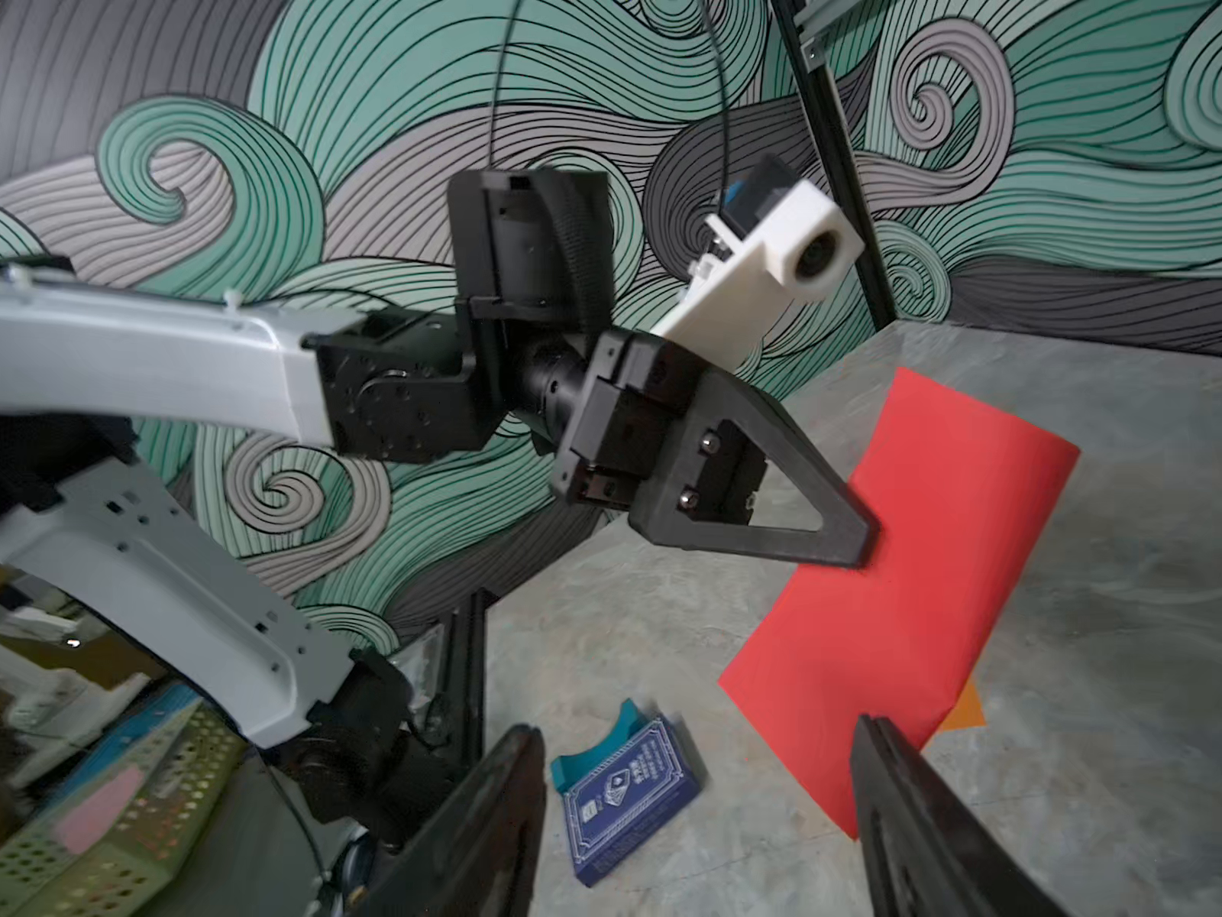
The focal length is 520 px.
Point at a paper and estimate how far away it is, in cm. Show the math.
Location: (916, 571)
Opposite edges: (790, 773), (1000, 410)
Span in pixels = √((1000 - 790)² + (773 - 410)²) = 419 px
Physical span ≈ 11.6 cm
Depth = focal length × physical span / span in pixels = 520 × 11.6 / 419 = 14.4 cm
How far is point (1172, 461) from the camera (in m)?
0.364
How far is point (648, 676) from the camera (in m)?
0.457
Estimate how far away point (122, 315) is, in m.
0.238
